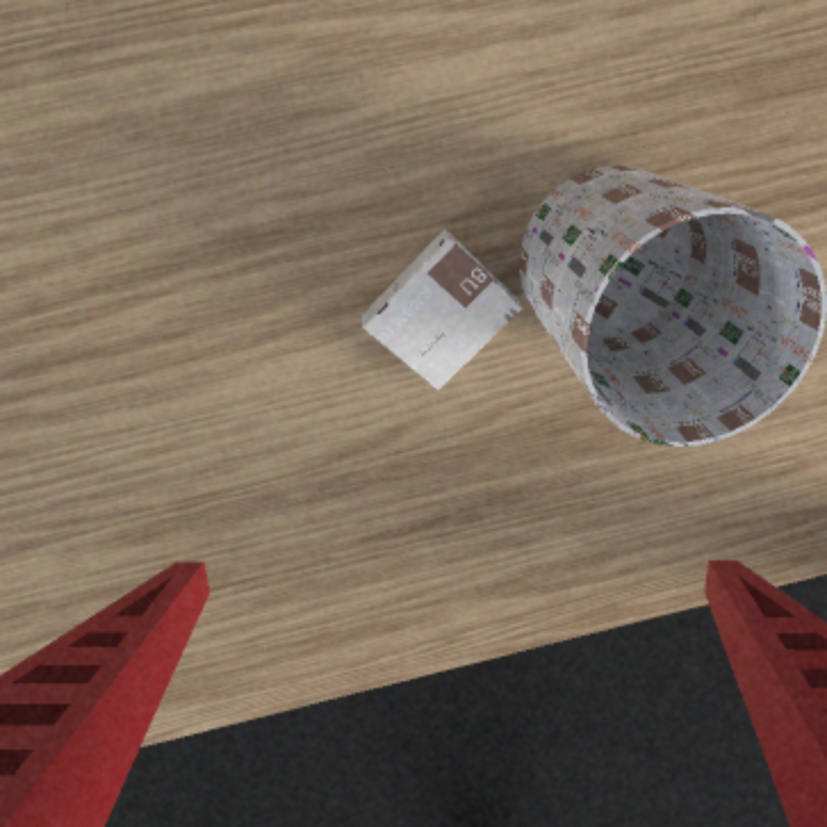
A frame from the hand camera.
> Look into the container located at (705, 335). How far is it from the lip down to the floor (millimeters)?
123 millimetres
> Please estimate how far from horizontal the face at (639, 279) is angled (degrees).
0 deg
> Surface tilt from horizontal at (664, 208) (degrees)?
90 deg
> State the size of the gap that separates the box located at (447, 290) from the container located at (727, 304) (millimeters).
6 millimetres
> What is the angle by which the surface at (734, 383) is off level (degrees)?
90 deg
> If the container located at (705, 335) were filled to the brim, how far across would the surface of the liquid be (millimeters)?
102 millimetres
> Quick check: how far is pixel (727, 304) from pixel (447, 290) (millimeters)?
150 millimetres
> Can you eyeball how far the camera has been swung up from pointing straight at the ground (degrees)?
28 deg
